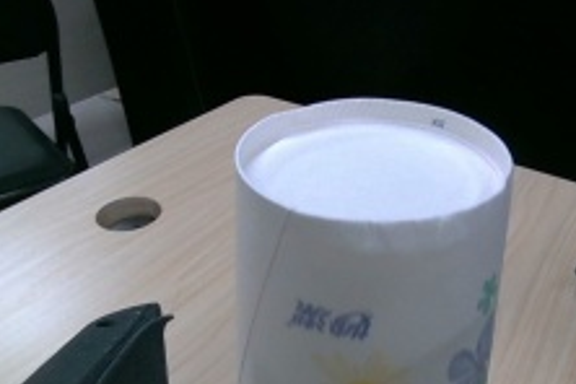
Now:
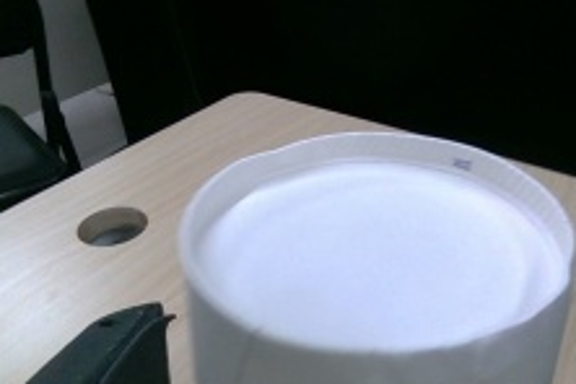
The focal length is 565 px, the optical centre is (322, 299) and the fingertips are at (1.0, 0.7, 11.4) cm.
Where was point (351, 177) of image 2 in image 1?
[354, 132]
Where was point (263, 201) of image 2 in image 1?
[289, 145]
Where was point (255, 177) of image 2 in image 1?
[283, 129]
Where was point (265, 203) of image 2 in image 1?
[291, 147]
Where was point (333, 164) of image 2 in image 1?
[341, 123]
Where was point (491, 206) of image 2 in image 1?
[457, 151]
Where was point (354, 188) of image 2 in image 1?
[356, 139]
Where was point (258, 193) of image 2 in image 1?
[285, 140]
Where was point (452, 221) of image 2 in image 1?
[426, 164]
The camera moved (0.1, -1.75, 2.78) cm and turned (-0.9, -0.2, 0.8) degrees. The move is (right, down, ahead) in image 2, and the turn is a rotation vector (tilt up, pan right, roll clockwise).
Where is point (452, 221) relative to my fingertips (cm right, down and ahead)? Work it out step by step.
Match in image 1: (426, 164)
Lens distortion: small
With the camera's turn undone = (426, 164) rotated by (0.9, 0.2, -0.8) degrees = (426, 153)
Disparity in y = 153 - 221 = -68 px
Pixels from centre = 153 - 299 = -146 px
Depth = (focal length · move down - pixels from centre · move ahead) / disparity = (565 · (-1.75) - (-146) · 2.78) / (-68) = (-988.75 - (-405.88)) / (-68) = -582.87 / (-68) = 8.6 cm
Right of the camera = (x - centre x) · depth / focal length = (452 - 322) · 8.6 / 565 = 2.0 cm
Down from the camera = (y - centre y) · depth / focal length = (221 - 299) · 8.6 / 565 = -1.2 cm
From the fingertips = (right, down, depth) - fingertips = (2.0, -1.2, 8.6) - (1.0, 0.7, 11.4) = (1.0, -1.9, -2.8) cm
Is that point where the fingertips would close? no
